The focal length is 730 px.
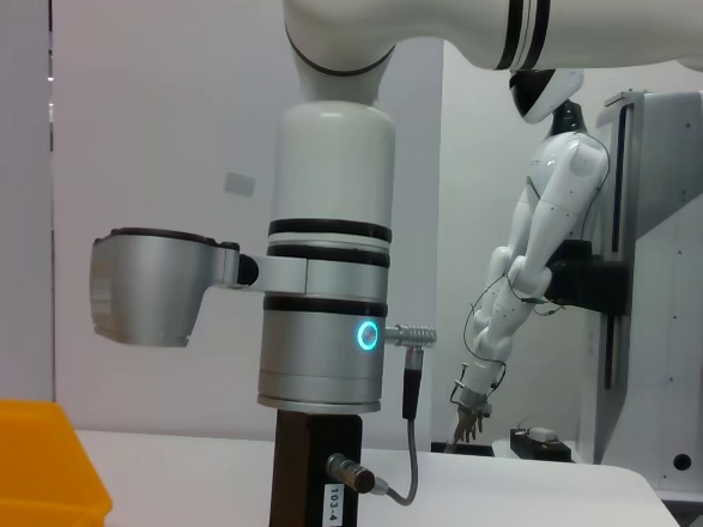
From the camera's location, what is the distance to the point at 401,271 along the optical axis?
0.741 m

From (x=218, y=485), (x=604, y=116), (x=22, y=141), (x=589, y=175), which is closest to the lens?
(x=218, y=485)

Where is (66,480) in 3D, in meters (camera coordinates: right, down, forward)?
(-0.172, 0.131, 0.444)

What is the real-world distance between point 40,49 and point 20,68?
0.122ft

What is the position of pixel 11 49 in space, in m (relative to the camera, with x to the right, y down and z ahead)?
(-0.327, -0.206, 0.707)

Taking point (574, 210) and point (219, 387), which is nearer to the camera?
point (219, 387)

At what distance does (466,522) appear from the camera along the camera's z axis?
56.9cm

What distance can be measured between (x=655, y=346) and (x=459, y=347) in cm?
70.8

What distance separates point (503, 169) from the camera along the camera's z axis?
243.5 cm

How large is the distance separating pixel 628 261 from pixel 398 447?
4.393ft

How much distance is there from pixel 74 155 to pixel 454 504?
51.3 cm

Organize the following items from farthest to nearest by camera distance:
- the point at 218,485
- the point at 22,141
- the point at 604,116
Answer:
the point at 604,116 > the point at 22,141 > the point at 218,485

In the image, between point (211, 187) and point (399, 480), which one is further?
point (211, 187)

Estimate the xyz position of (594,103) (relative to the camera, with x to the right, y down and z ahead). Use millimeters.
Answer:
(785, -518, 2379)

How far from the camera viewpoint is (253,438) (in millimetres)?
764

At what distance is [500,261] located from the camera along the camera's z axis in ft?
7.151

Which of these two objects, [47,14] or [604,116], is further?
[604,116]

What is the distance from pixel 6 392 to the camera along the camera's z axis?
2.395 ft

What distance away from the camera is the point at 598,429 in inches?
78.66

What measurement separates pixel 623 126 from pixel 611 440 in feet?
2.729

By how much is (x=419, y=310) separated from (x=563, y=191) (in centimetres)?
116.5

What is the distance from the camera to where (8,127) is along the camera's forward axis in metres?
0.706

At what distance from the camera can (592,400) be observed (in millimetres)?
2020
